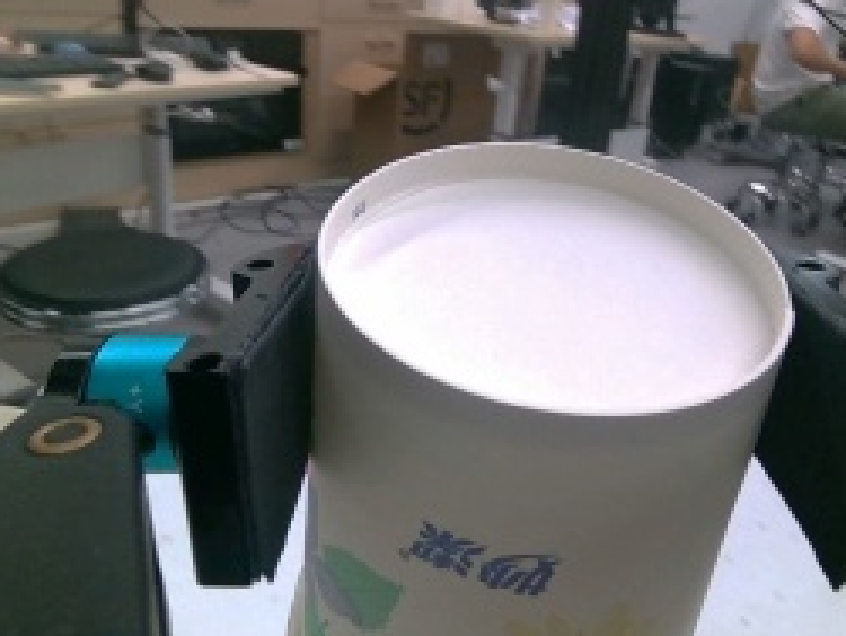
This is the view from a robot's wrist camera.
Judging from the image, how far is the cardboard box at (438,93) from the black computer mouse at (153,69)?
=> 54.4 inches
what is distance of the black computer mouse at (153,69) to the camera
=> 58.1 inches
